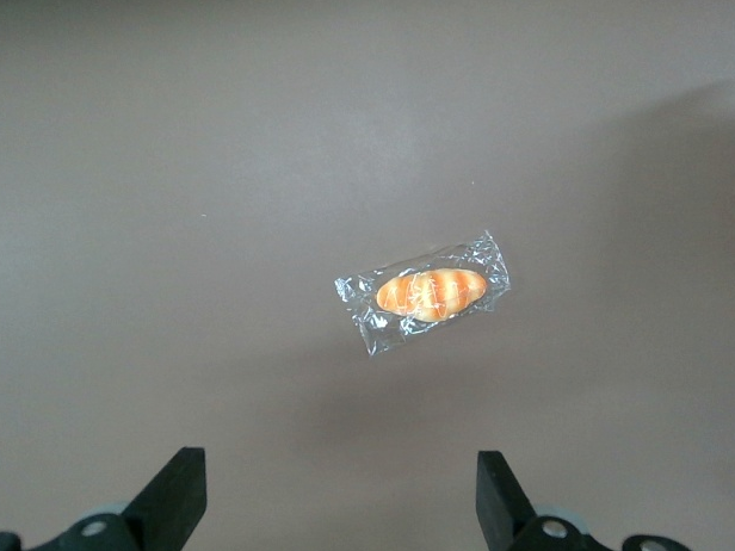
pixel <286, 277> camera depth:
0.557 metres
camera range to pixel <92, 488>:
0.573 metres
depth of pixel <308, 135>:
0.546 metres
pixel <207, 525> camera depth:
0.581 metres
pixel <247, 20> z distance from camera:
0.533 metres
